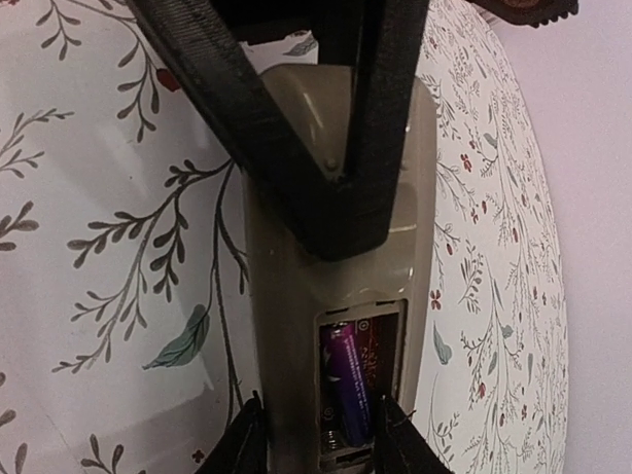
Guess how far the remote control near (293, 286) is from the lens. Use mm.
76 millimetres
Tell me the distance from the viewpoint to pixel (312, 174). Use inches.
2.4 inches
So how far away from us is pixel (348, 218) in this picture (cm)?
6.7 centimetres
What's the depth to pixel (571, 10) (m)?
0.081 metres
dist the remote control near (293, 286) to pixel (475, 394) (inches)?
7.7 inches
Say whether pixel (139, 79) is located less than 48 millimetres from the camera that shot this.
nope
